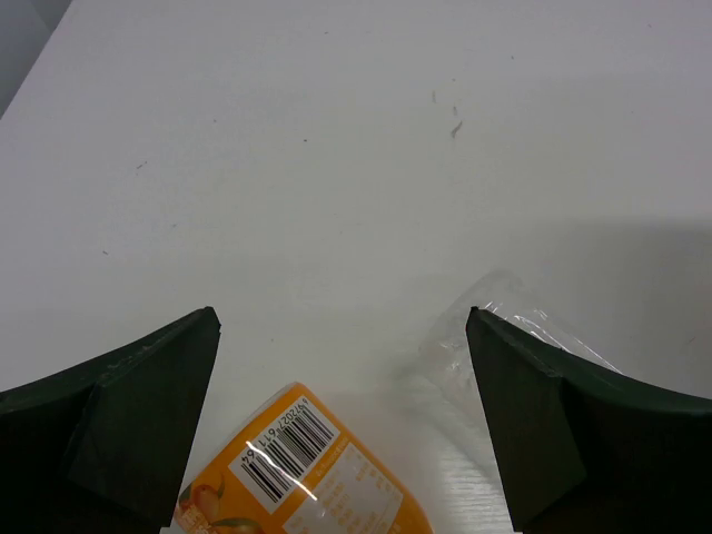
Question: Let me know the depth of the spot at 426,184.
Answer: approx. 29.1 centimeters

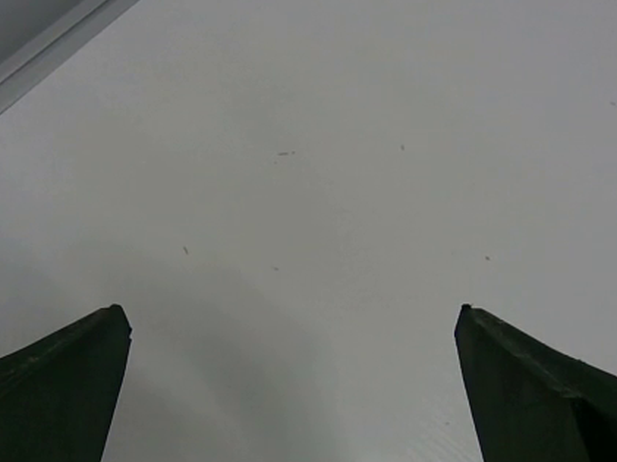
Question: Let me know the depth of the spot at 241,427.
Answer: approx. 24.8 centimeters

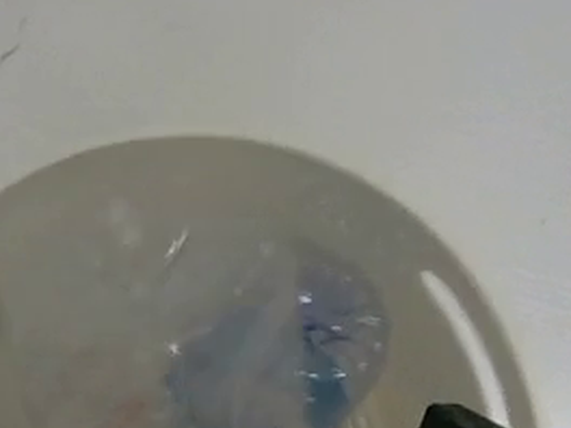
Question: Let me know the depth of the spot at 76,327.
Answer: approx. 27.1 centimeters

